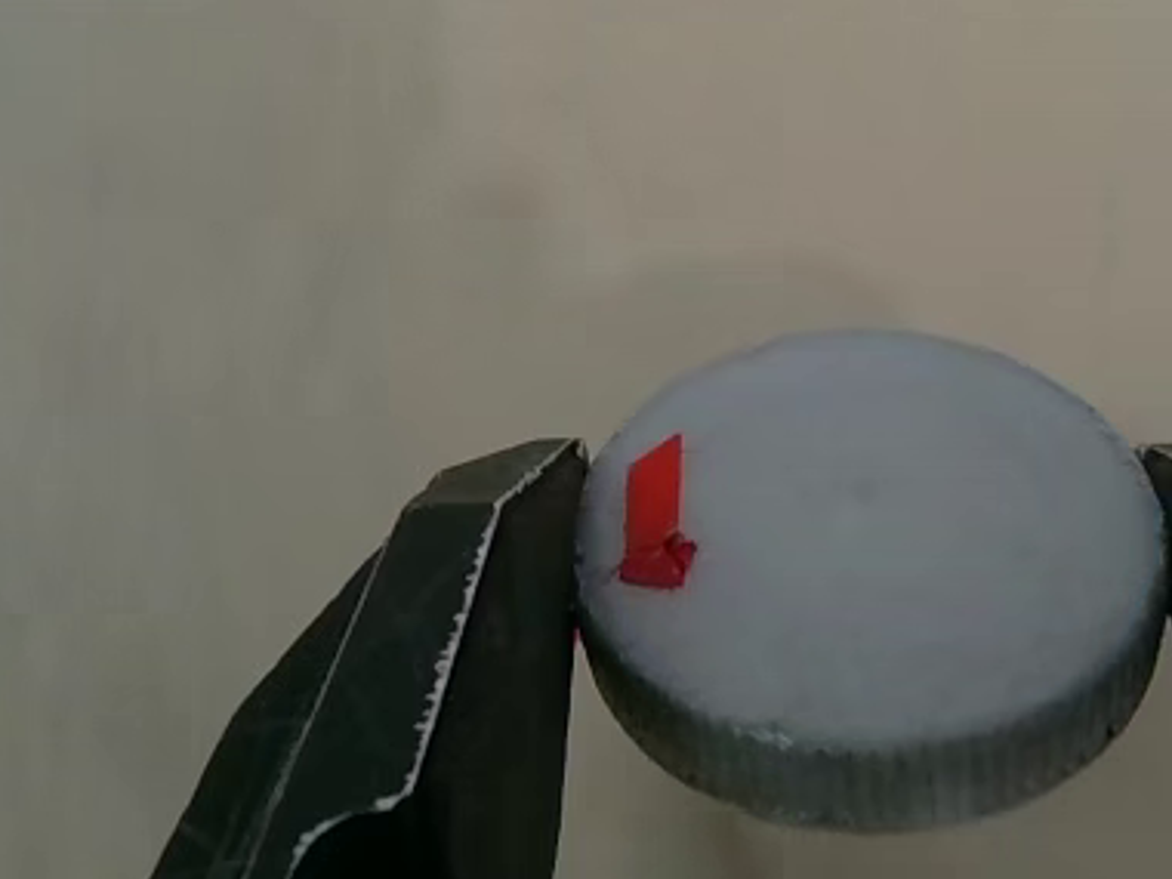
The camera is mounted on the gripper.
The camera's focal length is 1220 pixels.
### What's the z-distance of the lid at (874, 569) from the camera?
8.4 cm

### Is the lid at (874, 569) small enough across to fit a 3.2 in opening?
yes

